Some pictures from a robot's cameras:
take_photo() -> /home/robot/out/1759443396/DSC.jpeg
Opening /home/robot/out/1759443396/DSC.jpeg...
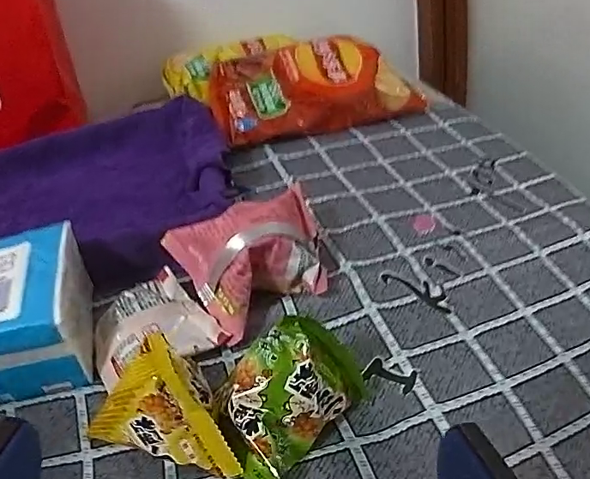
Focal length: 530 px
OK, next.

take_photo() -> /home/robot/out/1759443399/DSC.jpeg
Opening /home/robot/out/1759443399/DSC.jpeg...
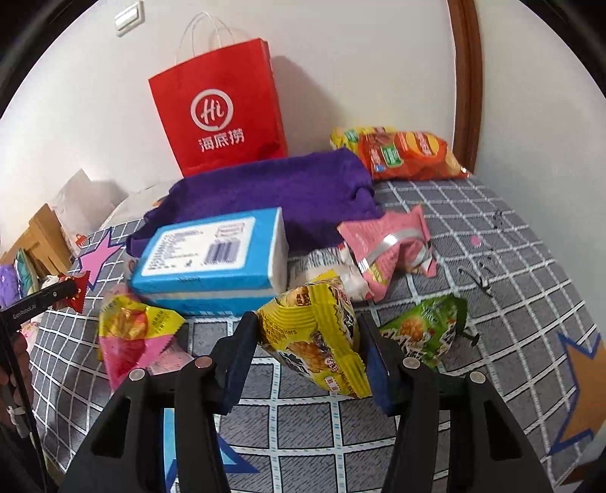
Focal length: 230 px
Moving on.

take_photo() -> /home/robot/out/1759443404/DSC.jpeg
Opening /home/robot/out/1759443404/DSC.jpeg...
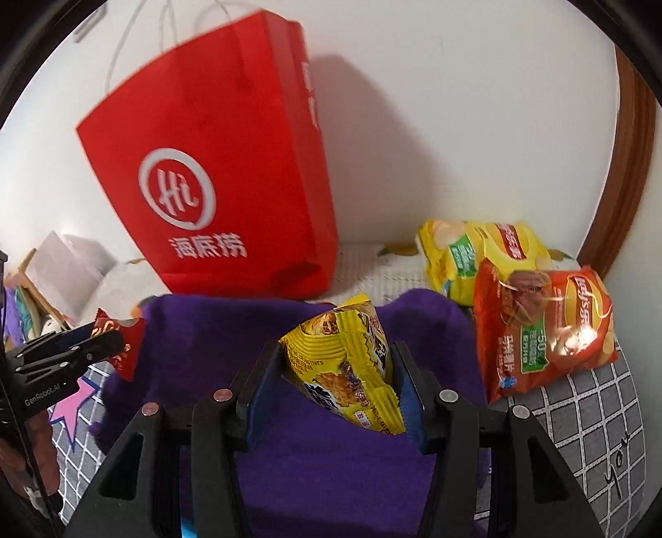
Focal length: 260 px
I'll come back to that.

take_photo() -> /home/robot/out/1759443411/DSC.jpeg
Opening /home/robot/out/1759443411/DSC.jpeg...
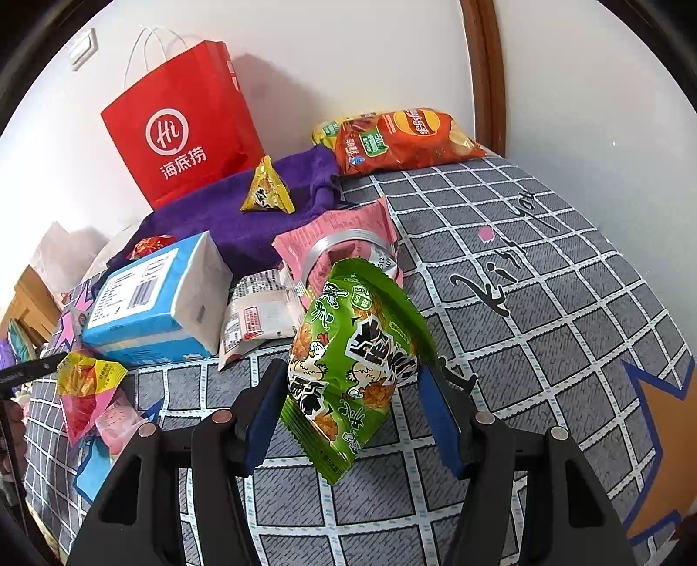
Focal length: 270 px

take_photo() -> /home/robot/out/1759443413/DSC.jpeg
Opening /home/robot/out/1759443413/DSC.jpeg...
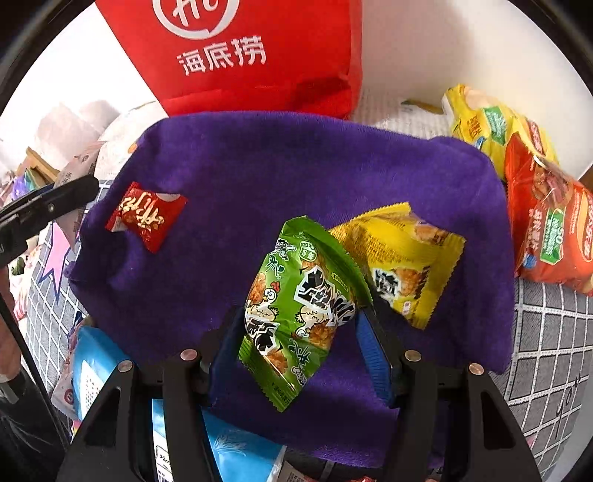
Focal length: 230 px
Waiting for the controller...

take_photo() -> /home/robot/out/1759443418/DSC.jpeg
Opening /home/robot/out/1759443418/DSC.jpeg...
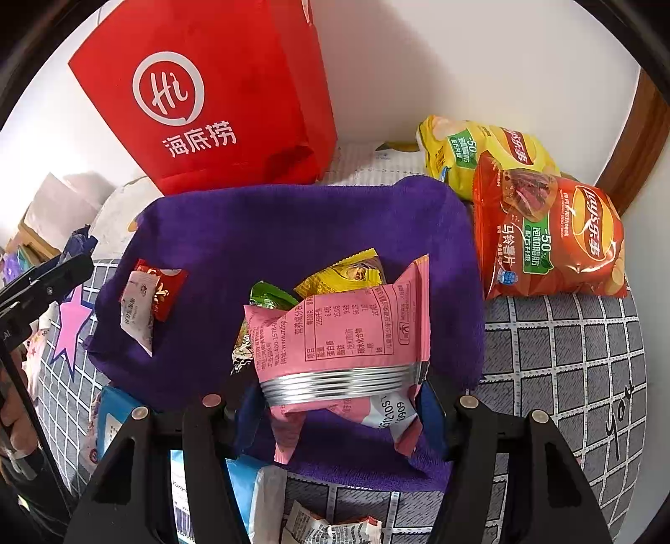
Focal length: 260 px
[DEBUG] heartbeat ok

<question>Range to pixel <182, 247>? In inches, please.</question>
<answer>~9.5 in</answer>
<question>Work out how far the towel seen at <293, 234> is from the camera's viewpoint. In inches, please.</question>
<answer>~8.8 in</answer>
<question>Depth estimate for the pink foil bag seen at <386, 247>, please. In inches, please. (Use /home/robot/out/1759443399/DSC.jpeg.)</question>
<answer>~7.4 in</answer>
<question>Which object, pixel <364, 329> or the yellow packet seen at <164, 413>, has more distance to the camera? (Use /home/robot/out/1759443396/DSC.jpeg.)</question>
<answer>pixel <364, 329></answer>
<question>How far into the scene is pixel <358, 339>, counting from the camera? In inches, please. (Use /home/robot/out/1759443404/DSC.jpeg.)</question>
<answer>~3.5 in</answer>
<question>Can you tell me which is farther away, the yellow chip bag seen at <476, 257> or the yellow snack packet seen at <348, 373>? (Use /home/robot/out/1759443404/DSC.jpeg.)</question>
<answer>the yellow chip bag</answer>
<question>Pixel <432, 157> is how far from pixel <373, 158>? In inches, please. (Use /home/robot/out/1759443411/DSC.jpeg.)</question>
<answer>~3.1 in</answer>
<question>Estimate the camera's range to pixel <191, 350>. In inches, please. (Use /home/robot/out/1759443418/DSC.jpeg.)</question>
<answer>~7.5 in</answer>
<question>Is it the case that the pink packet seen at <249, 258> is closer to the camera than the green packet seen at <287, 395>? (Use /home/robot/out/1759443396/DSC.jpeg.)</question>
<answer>nope</answer>
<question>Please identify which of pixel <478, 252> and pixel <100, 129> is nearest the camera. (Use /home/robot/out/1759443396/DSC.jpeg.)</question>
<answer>pixel <478, 252></answer>
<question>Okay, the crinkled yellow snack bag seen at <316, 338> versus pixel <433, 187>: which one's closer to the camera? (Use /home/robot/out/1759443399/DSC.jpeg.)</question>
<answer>the crinkled yellow snack bag seen at <316, 338></answer>
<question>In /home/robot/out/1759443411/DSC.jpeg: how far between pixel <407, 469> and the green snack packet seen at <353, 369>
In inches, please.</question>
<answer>~2.6 in</answer>
